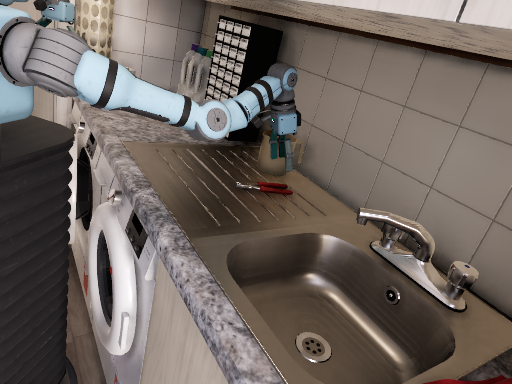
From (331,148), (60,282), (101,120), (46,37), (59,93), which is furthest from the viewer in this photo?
(101,120)

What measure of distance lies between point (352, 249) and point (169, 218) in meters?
0.44

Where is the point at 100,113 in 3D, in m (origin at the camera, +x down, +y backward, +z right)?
(-0.292, -1.378, -0.579)

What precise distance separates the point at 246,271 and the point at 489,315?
51.3 centimetres

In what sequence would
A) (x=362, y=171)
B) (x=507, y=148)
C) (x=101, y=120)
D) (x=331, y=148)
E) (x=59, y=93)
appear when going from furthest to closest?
(x=101, y=120), (x=331, y=148), (x=362, y=171), (x=507, y=148), (x=59, y=93)

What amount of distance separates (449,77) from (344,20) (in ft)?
0.91

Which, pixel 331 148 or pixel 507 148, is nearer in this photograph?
pixel 507 148

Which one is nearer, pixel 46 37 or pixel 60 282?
pixel 46 37

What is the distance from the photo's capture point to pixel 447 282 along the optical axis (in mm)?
767

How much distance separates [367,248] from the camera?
900 mm

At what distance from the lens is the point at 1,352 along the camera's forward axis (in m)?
0.80

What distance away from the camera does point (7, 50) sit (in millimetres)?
595

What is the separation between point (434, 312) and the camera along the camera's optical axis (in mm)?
737

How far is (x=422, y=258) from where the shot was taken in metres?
0.81

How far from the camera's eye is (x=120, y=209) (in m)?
1.04

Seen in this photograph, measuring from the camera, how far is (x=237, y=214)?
908mm

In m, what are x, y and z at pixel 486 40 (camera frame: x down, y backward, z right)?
(-0.214, -0.523, 0.326)

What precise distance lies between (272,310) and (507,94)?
26.59 inches

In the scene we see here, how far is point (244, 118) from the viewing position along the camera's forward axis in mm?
832

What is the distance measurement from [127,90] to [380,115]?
673 millimetres

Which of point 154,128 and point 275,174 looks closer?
point 275,174

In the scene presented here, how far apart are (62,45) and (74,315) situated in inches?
55.36

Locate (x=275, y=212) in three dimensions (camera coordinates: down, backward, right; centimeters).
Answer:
(5.4, -96.7, 5.1)
